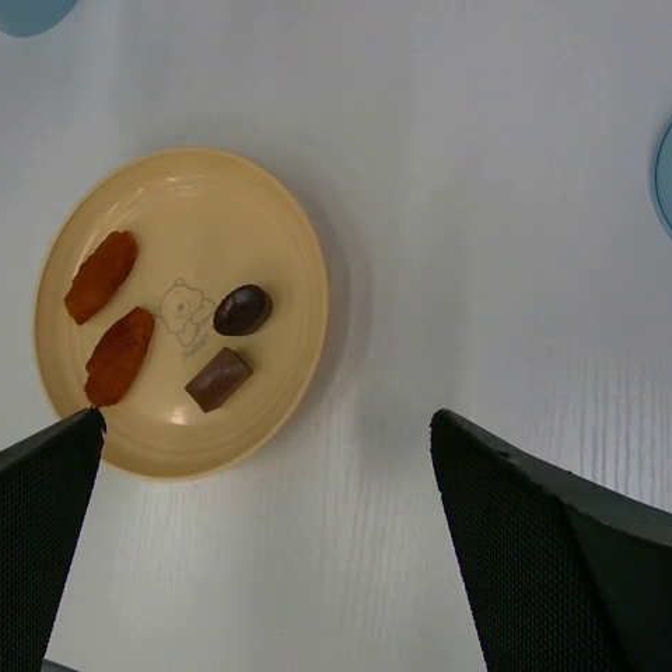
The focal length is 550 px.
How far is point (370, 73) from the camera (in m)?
0.323
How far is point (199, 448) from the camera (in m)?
0.324
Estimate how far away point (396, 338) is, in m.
0.302
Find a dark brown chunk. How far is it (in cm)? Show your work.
Position in the image: (224, 374)
Opposite edges: (196, 401), (241, 357)
Apparent size = √((241 − 196)² + (401 − 357)²) = 63 px
True size ≈ 3.7 cm
Depth = focal length × true size ÷ apparent size = 550 × 3.7 ÷ 63 = 32.3 cm
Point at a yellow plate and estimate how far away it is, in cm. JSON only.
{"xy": [214, 224], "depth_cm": 34.0}
